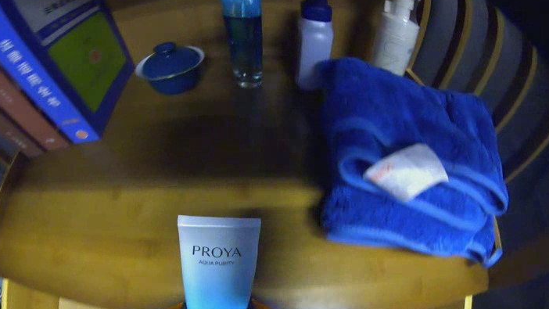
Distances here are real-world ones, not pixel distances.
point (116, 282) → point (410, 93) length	11.8 inches
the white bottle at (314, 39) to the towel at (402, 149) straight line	5.5 inches
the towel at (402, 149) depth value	6.2 inches
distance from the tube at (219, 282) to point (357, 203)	3.9 inches
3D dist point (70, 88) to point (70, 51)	2.0 inches
